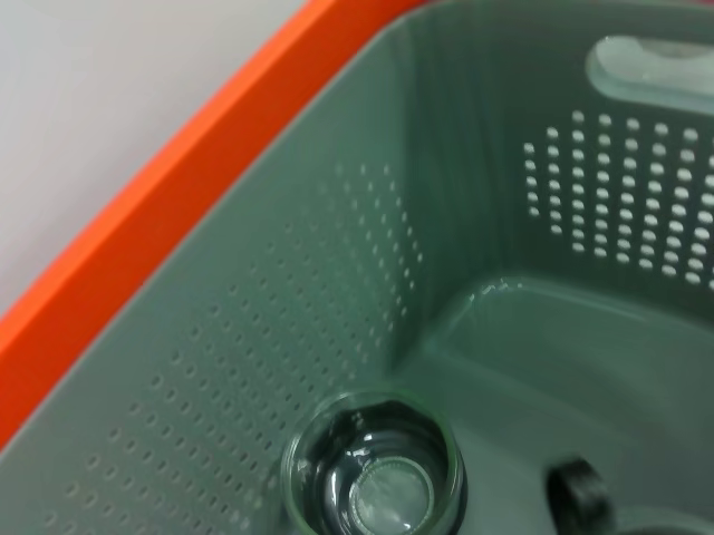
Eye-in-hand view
Between the spot at <406, 117> and the spot at <73, 319>, the lens is nearest to the spot at <73, 319>.
The distance from the camera to the spot at <311, 463> exceeds that to the spot at <146, 39> by 9.6 cm.
Looking through the camera, the spot at <460, 315> is about 36.0 cm away.
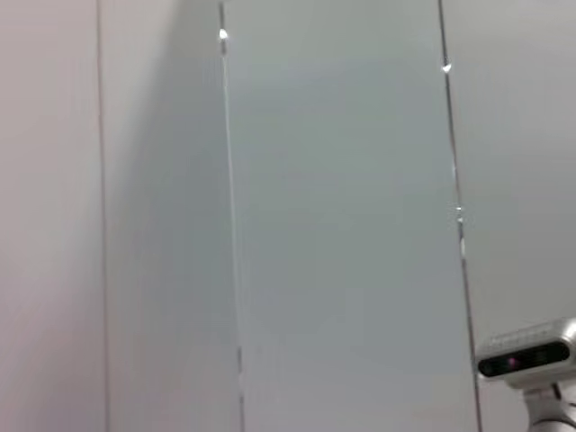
Between the spot at <136, 327> and the spot at <468, 45>, the lens is nearest to the spot at <136, 327>.
Looking through the camera, the spot at <303, 217> is about 97.7 cm away.
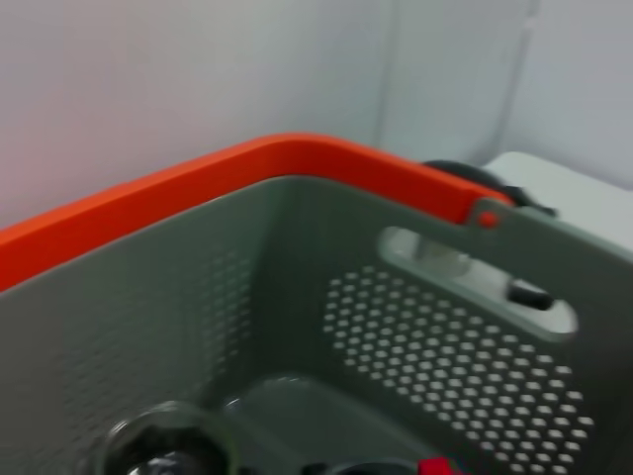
Between the spot at <223, 102> and the spot at <237, 327>, the lens is nearest to the spot at <223, 102>.
Looking through the camera, the spot at <508, 401> is about 34.9 cm away.
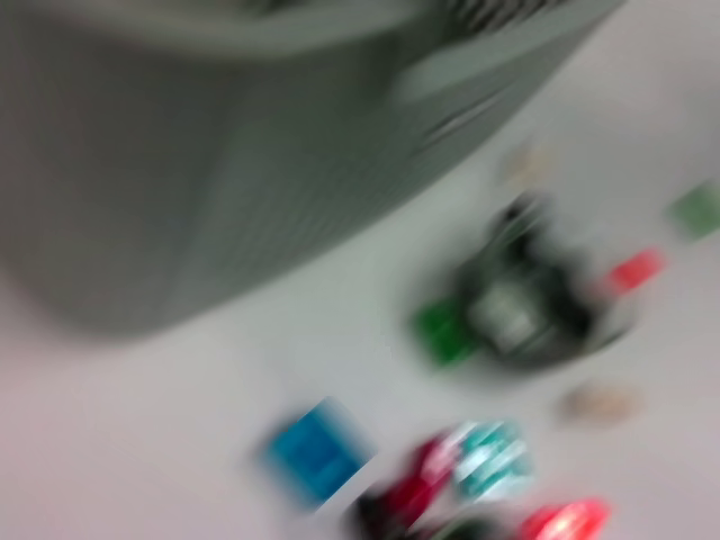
Between the spot at <120, 482> and the spot at <623, 363>, the lens is nearest to the spot at <120, 482>.
Looking through the camera, the spot at <259, 210> is about 21.7 cm away.
